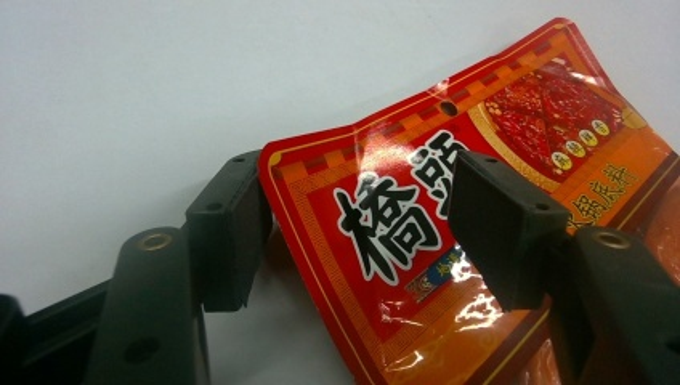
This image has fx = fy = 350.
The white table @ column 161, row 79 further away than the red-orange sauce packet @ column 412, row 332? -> Yes
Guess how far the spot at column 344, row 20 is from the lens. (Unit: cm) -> 16.6 cm
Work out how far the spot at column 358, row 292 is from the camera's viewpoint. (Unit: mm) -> 98 mm
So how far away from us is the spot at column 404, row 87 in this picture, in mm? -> 154 mm
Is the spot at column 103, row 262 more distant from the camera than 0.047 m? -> Yes
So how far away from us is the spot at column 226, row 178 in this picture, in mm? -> 85 mm
